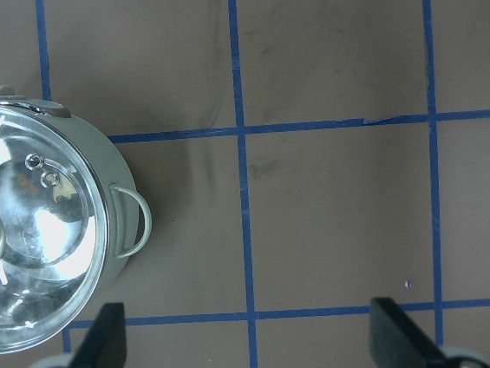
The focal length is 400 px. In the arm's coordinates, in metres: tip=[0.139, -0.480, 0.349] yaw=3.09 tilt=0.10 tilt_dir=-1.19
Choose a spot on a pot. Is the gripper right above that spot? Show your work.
Pot: at (37, 200)
Spot straight below the gripper: (236, 205)
Gap right in the picture: about -0.233 m
Gap up in the picture: about 0.013 m
Picture right, in the arm's axes = (cos(yaw), sin(yaw)) = (cos(3.09), sin(3.09)) = (-0.999, 0.052)
Picture up, in the arm's axes = (-sin(yaw), cos(yaw)) = (-0.052, -0.999)
Move = gap right * picture right + gap up * picture up = -0.233 * (-0.999, 0.052) + 0.013 * (-0.052, -0.999) = (0.232, -0.025) m
Target = tip + move = (0.139, -0.480) + (0.232, -0.025) = (0.371, -0.505) m
Distance to move = sqrt(0.232^2 + (-0.025)^2) = 0.233 m
Lined up (within 0.02 m)? 0.233 >= 0.02, so no
